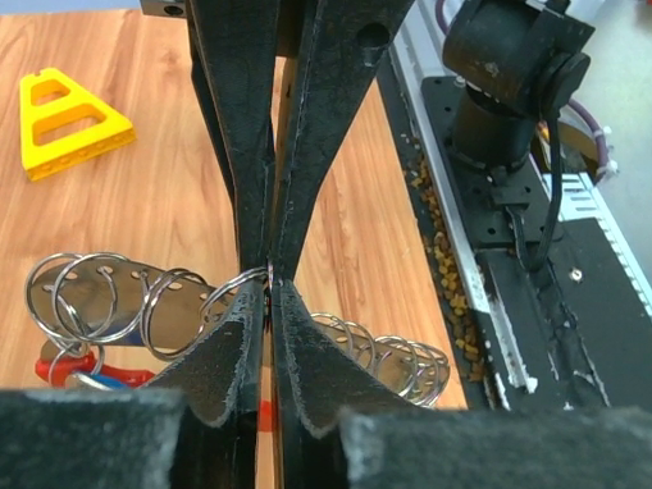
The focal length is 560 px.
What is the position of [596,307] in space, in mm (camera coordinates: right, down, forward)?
(184, 43, 399)

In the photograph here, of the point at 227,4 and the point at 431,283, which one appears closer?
the point at 227,4

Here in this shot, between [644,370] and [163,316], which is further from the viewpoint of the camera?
[644,370]

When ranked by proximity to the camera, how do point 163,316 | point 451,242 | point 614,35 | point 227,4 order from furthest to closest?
1. point 614,35
2. point 451,242
3. point 163,316
4. point 227,4

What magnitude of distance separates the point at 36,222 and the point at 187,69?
0.220 metres

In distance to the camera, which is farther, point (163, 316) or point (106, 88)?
point (106, 88)

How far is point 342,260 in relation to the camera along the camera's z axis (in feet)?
1.354

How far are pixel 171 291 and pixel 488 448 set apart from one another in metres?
0.134

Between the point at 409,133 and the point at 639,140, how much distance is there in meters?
0.201

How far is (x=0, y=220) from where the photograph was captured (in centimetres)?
41.2

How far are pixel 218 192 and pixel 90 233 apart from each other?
0.105 m

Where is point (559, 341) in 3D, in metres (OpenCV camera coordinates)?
(0.154, 0.064, 0.385)

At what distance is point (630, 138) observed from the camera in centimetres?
51.2

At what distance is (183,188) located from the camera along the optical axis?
1.458 ft

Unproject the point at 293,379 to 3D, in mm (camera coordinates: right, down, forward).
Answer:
(-5, 20, 84)

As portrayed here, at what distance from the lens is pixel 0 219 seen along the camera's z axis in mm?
412

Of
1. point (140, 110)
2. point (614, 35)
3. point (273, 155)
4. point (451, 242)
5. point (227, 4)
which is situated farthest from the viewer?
point (614, 35)

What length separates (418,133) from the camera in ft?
1.680

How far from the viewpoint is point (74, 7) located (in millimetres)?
645

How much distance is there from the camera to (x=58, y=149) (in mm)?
441

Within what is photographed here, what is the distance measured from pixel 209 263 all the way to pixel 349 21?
0.310 metres

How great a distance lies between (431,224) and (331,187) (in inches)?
3.41

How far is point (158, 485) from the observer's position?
3.0cm
